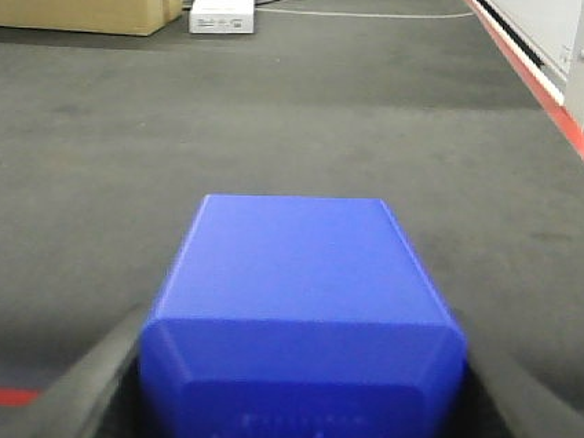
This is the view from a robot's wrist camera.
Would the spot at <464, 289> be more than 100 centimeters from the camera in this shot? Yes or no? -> no
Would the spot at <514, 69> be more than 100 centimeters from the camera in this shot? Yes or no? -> yes
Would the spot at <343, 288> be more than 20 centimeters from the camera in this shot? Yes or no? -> no
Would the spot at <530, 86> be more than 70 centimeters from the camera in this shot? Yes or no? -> yes
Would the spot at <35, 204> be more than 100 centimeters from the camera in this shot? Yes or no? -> no
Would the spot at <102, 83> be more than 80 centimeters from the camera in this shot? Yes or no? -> yes
